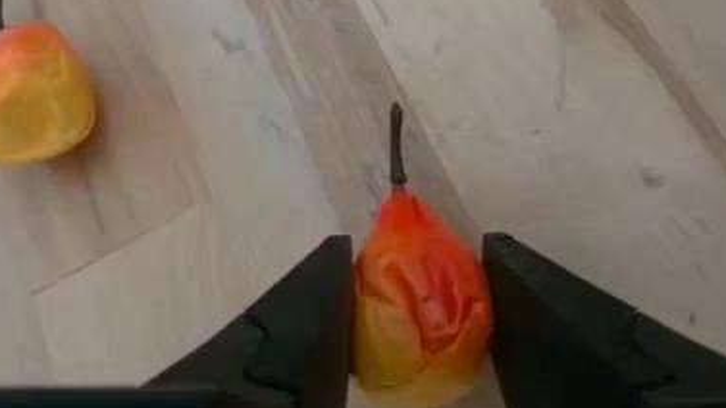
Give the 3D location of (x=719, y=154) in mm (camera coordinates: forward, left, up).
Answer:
(111, -64, 9)

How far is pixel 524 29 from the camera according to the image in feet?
0.403

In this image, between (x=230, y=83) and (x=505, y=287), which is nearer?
(x=505, y=287)

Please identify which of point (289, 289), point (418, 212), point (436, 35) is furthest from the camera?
point (436, 35)

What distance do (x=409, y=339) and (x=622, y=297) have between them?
0.140 feet

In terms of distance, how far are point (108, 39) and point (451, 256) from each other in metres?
0.100

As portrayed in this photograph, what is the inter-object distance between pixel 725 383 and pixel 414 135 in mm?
75

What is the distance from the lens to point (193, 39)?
139 mm

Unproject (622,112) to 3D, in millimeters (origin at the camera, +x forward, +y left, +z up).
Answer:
(116, -49, 17)

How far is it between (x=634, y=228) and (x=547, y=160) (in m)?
0.019

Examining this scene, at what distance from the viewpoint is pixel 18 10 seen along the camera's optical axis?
15.3 cm

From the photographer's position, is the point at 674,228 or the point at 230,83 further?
the point at 230,83

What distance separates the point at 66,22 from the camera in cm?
14.9

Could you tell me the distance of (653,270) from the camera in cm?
11.0

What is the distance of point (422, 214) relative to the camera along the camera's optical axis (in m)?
0.105

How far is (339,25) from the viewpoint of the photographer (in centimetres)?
13.2

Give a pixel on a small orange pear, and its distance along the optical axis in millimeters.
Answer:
[413, 308], 94 millimeters

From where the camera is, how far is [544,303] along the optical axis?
0.257 feet
